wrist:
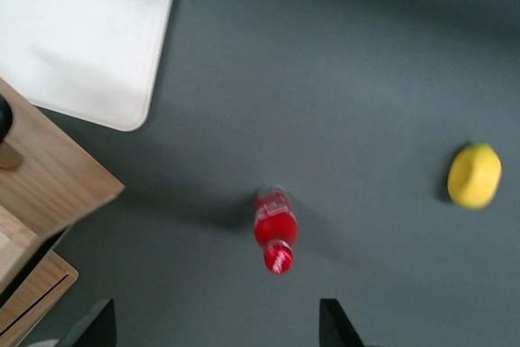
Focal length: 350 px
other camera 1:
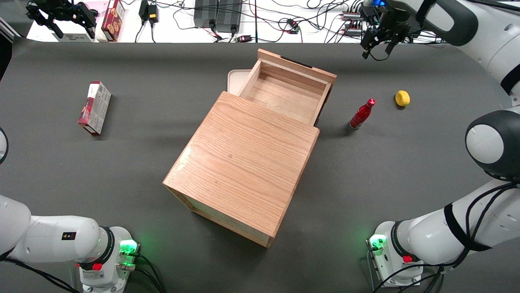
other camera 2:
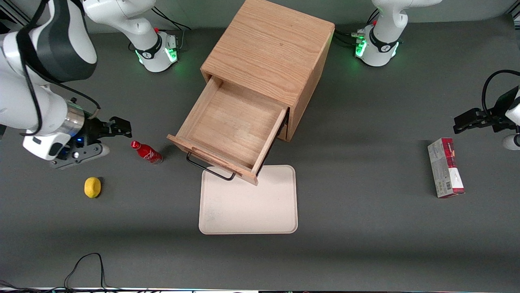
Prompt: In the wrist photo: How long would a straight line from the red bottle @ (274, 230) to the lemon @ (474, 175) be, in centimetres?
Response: It comes to 27.8 cm.

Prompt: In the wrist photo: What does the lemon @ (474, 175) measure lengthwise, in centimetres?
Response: Probably 8.9 cm.

